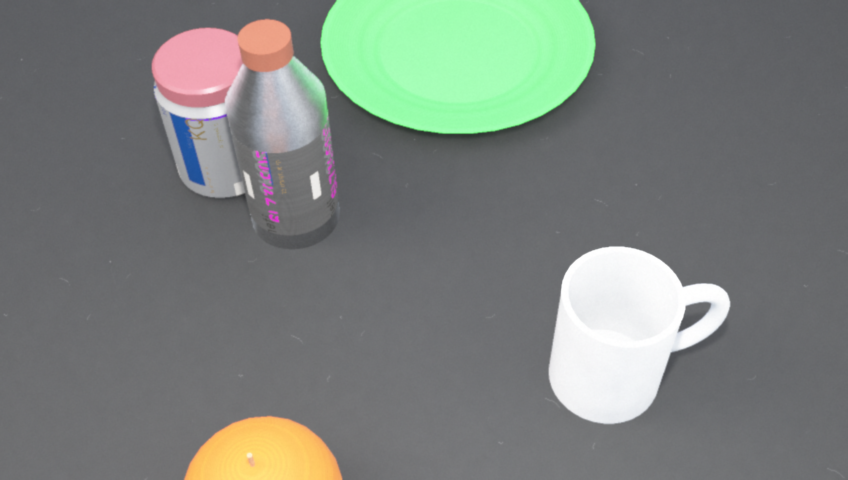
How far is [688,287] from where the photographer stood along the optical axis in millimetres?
553

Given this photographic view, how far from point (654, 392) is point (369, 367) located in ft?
0.559

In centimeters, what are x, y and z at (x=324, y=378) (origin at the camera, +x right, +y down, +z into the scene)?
(-6.0, 8.4, 60.4)

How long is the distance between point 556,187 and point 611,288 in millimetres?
132

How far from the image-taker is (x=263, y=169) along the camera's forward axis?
606 millimetres

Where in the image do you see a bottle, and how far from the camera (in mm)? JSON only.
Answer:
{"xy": [282, 140], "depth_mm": 585}

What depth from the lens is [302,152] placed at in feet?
1.966

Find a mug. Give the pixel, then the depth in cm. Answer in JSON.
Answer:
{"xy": [624, 313], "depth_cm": 60.0}

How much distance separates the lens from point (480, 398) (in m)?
0.594

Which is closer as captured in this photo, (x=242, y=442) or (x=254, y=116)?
(x=242, y=442)

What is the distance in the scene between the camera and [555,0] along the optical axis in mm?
803

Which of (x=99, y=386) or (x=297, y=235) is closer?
(x=99, y=386)

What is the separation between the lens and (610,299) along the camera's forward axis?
0.593 m

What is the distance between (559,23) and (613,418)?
1.138 feet

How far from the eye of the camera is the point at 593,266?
56.3 cm

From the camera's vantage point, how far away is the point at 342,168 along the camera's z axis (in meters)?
0.711

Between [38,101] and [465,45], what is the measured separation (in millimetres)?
331

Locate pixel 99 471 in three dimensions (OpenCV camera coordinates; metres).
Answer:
(-0.185, 0.132, 0.568)

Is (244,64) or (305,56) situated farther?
(305,56)
